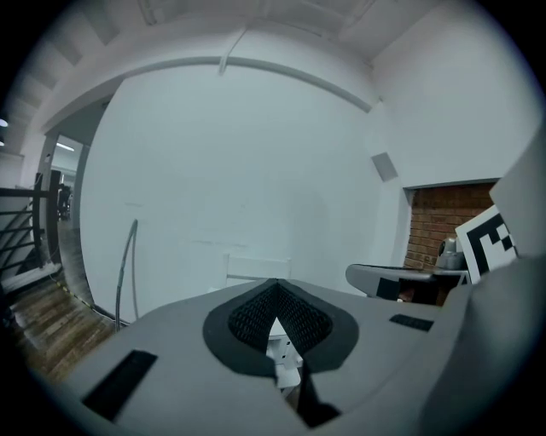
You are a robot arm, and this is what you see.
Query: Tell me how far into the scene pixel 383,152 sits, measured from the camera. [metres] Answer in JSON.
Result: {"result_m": 0.702}
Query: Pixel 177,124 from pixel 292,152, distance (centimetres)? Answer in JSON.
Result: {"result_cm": 68.4}
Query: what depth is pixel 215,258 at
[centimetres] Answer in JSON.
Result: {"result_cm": 61.6}
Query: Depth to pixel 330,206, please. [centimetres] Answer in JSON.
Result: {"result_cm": 73.9}
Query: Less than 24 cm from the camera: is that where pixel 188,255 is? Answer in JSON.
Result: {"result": false}
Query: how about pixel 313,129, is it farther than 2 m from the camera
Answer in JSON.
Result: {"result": false}
